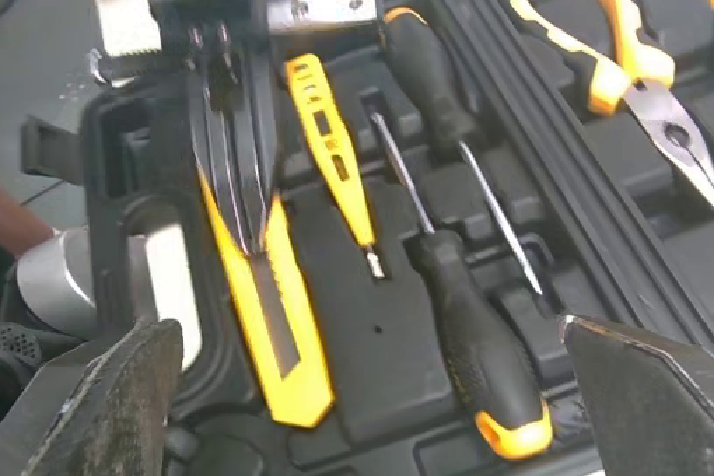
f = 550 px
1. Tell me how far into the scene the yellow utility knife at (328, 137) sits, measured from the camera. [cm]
23.9
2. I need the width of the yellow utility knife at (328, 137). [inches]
0.6
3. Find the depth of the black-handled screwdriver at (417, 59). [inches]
9.7
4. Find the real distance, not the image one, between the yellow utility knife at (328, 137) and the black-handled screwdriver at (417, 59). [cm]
5.5
